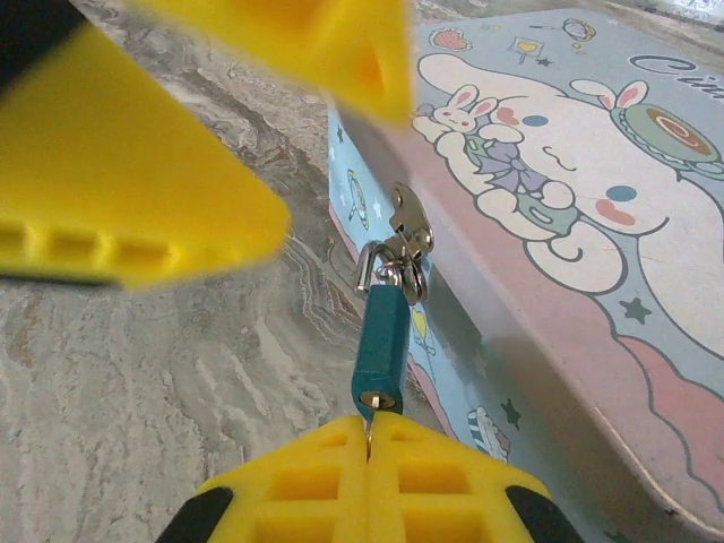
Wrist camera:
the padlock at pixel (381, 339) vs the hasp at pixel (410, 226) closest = padlock
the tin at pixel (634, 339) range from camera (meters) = 0.082
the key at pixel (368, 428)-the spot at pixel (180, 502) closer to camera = key at pixel (368, 428)
